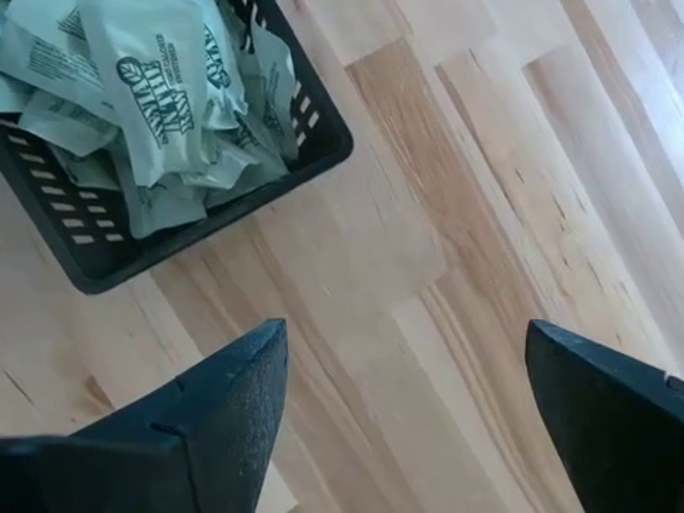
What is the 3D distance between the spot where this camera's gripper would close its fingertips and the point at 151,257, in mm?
113

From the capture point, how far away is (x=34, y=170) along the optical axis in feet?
0.562

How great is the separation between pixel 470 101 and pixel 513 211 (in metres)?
0.064

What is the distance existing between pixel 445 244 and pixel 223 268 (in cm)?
11.4

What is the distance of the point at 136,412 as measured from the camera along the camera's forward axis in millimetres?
66

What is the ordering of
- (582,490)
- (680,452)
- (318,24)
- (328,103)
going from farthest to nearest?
(318,24)
(328,103)
(582,490)
(680,452)

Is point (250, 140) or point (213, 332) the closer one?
point (250, 140)

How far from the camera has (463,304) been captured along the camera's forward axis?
24.4cm

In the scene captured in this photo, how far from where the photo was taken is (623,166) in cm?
26.2

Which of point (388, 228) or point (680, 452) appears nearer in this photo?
point (680, 452)

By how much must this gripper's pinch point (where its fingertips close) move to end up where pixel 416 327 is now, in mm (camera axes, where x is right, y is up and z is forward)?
(22, -18, 131)

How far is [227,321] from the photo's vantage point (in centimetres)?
22.4

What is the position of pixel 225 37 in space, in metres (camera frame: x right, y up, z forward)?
(-0.044, 0.082, 0.176)

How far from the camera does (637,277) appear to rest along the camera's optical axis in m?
0.262

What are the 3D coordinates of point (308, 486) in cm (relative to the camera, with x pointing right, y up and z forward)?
(-1.6, -11.4, 22.9)

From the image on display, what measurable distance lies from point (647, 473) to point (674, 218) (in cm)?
26.2

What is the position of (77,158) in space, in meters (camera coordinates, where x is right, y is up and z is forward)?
(-0.105, 0.039, 0.189)

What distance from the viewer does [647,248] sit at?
0.865 feet

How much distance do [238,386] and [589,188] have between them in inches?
9.82

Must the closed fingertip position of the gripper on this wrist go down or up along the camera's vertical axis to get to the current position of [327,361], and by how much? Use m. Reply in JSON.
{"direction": "down", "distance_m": 0.033}

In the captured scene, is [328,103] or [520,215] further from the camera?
[520,215]

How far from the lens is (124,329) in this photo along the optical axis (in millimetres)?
217

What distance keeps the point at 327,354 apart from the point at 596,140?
196mm

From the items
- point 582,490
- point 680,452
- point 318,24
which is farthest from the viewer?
point 318,24

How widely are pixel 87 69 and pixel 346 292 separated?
0.465ft

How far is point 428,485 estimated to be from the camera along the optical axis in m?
0.238

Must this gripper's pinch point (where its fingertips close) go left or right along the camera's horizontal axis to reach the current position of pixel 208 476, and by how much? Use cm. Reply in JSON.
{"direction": "left", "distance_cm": 3.6}
